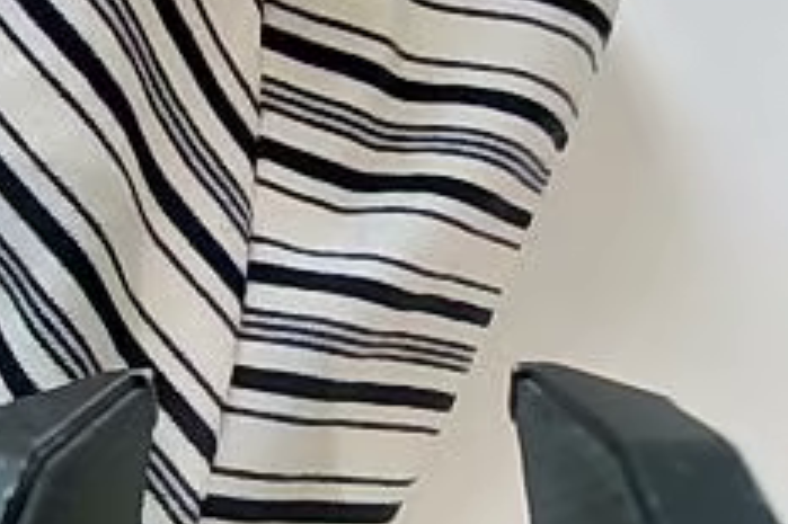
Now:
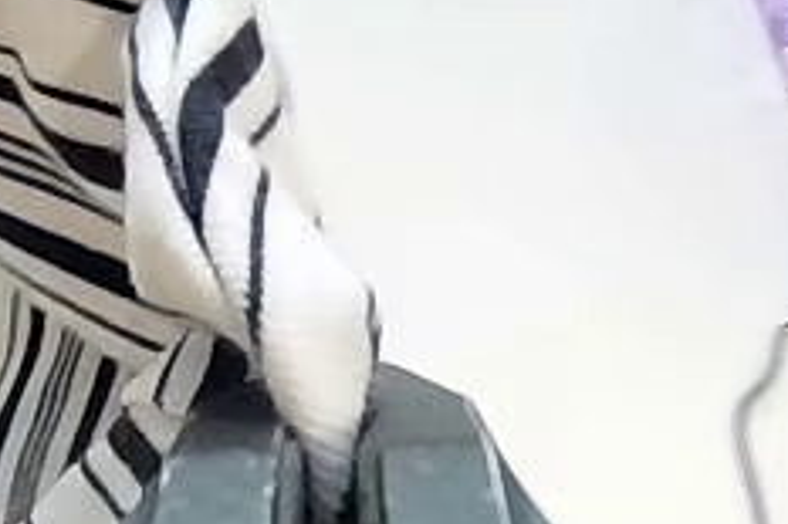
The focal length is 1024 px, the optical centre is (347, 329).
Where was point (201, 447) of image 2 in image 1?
on the gripper
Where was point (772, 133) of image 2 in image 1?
out of view
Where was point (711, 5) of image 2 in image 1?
out of view
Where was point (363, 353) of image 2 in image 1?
moved
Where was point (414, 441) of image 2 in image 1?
moved
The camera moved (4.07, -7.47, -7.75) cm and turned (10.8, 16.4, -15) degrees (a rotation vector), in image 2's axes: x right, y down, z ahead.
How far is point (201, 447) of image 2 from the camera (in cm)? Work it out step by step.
Same point in image 1: it moves with the camera, so can't triangulate
Depth ≈ 7.5 cm
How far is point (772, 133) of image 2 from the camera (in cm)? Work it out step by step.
Same point in image 1: out of view, so can't triangulate
Depth ≈ 69.4 cm
